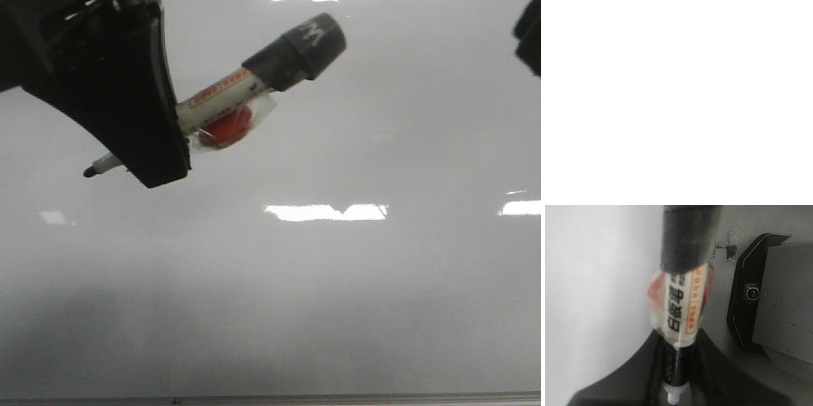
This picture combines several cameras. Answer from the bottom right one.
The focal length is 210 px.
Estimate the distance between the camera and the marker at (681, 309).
about 9.4cm
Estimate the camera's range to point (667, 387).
about 11.5cm
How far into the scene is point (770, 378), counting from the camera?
about 91.3cm
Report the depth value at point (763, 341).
about 69.3cm
